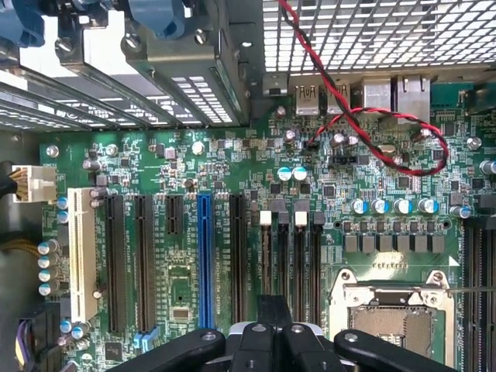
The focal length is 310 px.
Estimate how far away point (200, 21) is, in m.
0.085
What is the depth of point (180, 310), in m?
0.203
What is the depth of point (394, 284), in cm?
19.2
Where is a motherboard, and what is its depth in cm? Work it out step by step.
Position in the image: (171, 226)
Opposite edges: (42, 228), (472, 226)
Span in the image = sqrt((472 - 42)^2 + (228 - 226)^2) = 430 px
True span ≈ 27.8 cm
Distance from the camera = focal length * true span / span in the image = 310 * 27.8 / 430 = 20.0 cm
